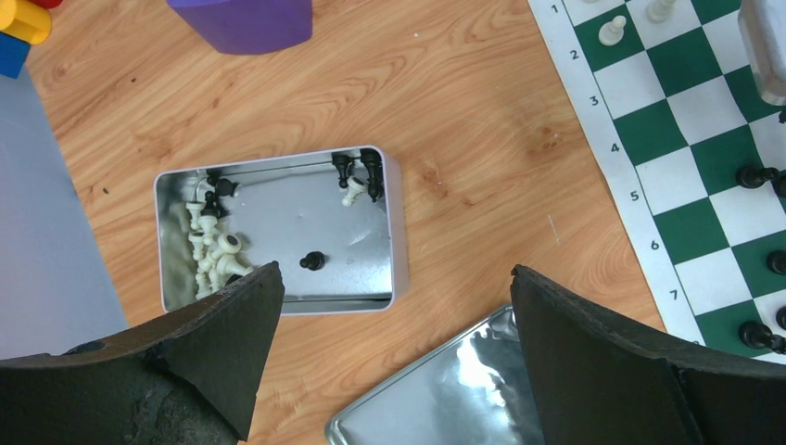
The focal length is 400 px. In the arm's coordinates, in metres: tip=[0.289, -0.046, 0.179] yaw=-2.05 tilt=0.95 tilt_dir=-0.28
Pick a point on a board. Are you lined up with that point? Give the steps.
Board: pixel (678, 120)
Going straight down, the gripper lands at: (451, 255)
Error right in the image ≈ 0.157 m
Error up in the image ≈ 0.097 m
Image right, in the arm's axes = (cos(yaw), sin(yaw)) = (cos(-2.05), sin(-2.05)) = (-0.461, -0.887)
Image up, in the arm's axes = (-sin(yaw), cos(yaw)) = (0.887, -0.461)
Move = error right × image right + error up × image up = 0.157 × (-0.461, -0.887) + 0.097 × (0.887, -0.461) = (0.014, -0.184) m
New position = tip + move = (0.289, -0.046) + (0.014, -0.184) = (0.303, -0.230) m
Length of the move = √(0.014² + (-0.184)²) = 0.185 m
Lined up (within 0.02 m)? 0.185 ≥ 0.02, so no
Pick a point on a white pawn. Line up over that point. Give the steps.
White pawn: pixel (613, 30)
Going straight down, the gripper lands at: (451, 255)
Error right in the image ≈ 0.112 m
Error up in the image ≈ 0.158 m
Image right, in the arm's axes = (cos(yaw), sin(yaw)) = (cos(-2.05), sin(-2.05)) = (-0.461, -0.887)
Image up, in the arm's axes = (-sin(yaw), cos(yaw)) = (0.887, -0.461)
Move = error right × image right + error up × image up = 0.112 × (-0.461, -0.887) + 0.158 × (0.887, -0.461) = (0.089, -0.172) m
New position = tip + move = (0.289, -0.046) + (0.089, -0.172) = (0.378, -0.218) m
Length of the move = √(0.089² + (-0.172)²) = 0.194 m
Lined up already (within 0.02 m)? 0.194 ≥ 0.02, so no
